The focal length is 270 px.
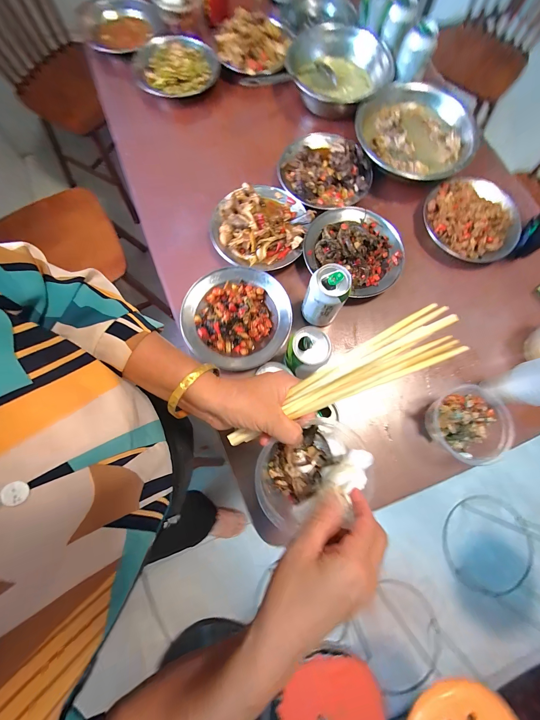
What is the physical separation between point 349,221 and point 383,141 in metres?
0.206

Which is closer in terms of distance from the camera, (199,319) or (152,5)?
(199,319)

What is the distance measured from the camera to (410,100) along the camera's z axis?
1.949 ft

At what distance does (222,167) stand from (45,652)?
88.0cm

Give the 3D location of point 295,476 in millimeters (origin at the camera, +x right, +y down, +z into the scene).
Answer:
(28, 128, 302)

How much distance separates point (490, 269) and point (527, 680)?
1501mm

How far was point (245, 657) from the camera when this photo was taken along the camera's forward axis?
0.193 m

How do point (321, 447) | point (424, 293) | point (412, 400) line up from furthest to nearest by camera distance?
point (424, 293), point (412, 400), point (321, 447)

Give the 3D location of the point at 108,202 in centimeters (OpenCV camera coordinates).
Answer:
(-81.8, -79.8, 139.4)

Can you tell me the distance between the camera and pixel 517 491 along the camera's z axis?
124.6cm

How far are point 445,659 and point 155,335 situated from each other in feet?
4.794

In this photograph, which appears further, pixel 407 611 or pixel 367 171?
pixel 407 611

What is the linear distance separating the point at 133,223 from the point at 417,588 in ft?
6.858

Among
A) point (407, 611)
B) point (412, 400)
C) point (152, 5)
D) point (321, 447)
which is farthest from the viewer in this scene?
point (407, 611)

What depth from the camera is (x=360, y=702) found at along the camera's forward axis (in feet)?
2.058

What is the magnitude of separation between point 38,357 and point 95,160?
1444 millimetres

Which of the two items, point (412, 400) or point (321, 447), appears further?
point (412, 400)

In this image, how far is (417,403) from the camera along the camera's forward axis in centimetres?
49.1

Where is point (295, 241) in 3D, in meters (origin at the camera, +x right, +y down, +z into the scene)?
(0.047, -0.224, 0.519)

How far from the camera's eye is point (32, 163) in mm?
1434

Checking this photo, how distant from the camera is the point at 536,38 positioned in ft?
3.878

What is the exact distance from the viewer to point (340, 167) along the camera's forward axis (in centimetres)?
54.3

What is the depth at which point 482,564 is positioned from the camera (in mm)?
1096
